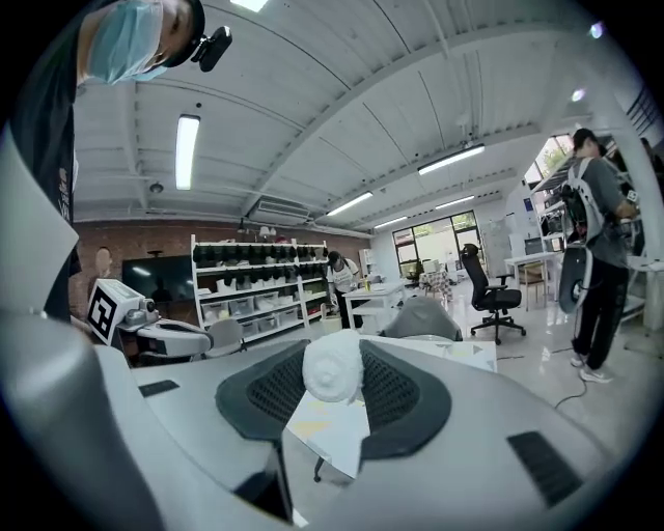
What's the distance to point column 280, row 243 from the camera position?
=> 333.2 cm
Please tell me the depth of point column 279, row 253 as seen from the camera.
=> 324.4 cm
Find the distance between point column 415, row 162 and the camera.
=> 258.4 cm
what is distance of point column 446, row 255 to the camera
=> 447.9 cm
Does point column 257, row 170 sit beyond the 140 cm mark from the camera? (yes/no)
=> Yes
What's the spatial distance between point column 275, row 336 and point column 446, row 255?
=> 541.6 cm
